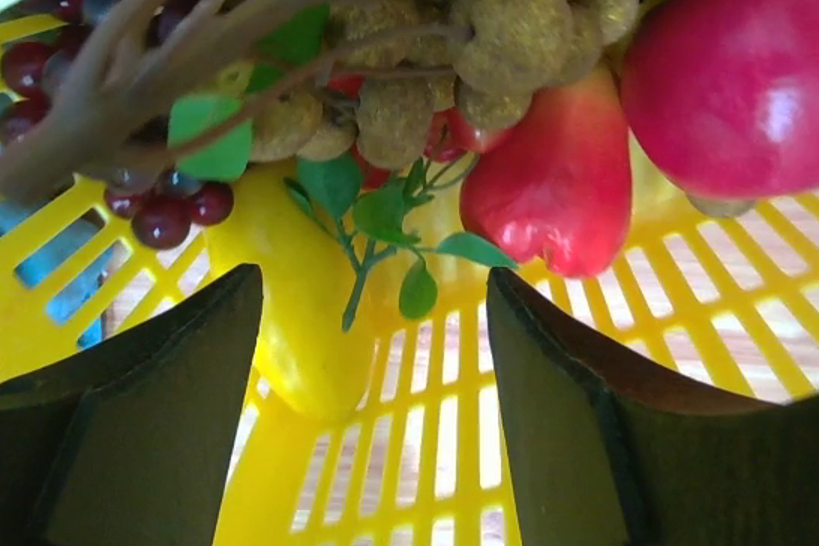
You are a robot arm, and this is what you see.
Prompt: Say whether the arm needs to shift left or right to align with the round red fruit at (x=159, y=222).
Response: Left, that's it.

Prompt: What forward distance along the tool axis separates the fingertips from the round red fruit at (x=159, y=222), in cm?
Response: Something like 3.2 cm.

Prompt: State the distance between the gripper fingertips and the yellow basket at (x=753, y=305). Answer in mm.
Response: 136 mm from the fingertips.

